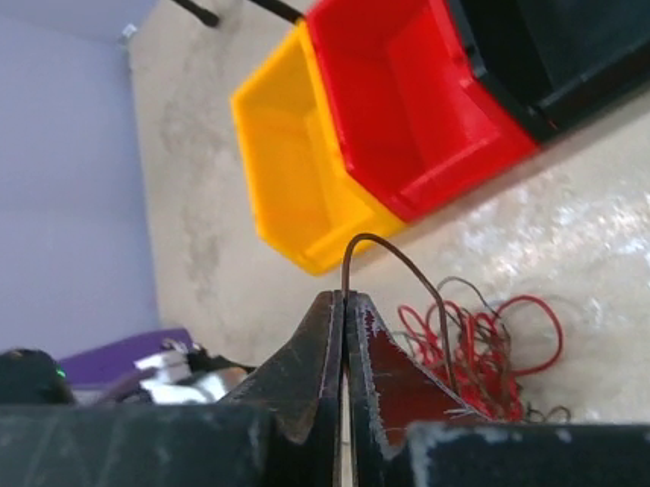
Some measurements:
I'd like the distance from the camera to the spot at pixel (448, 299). 17.9 in or so.
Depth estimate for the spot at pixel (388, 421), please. Maybe 2.9 in.
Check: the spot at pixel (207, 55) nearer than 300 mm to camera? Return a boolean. False
